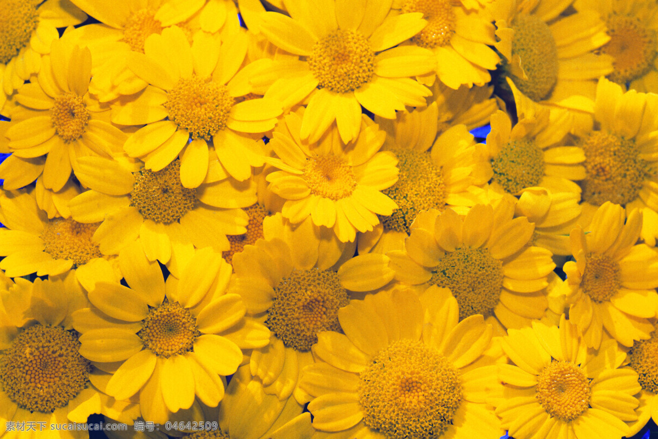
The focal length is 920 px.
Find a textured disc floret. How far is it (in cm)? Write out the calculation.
Pixel: (306, 307)
Edge pixels: (279, 337), (335, 273)
Apparent size = √((335 - 279)² + (337 - 273)²) = 85 px
True size ≈ 1.6 cm
Depth = focal length · true size / apparent size = 920 · 1.6 / 85 = 17.3 cm
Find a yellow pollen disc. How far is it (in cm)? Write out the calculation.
Pixel: (414, 189)
Edge pixels: (400, 231), (425, 152)
Apparent size = √((425 - 400)² + (231 - 152)²) = 83 px
True size ≈ 1.6 cm
Depth = focal length · true size / apparent size = 920 · 1.6 / 83 = 17.7 cm
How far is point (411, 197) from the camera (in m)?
0.175
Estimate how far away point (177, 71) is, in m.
0.169
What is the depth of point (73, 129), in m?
0.170
